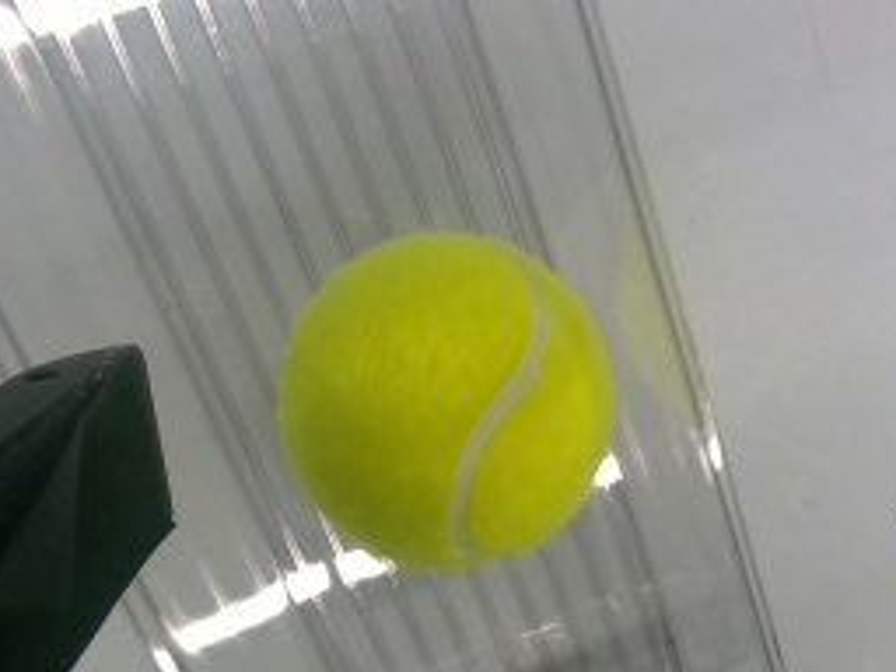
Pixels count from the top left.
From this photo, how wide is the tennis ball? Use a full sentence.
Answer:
The true width of the tennis ball is 6.1 cm.
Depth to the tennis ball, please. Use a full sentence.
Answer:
Seen from the camera, the tennis ball lies at a depth of 12.6 cm.
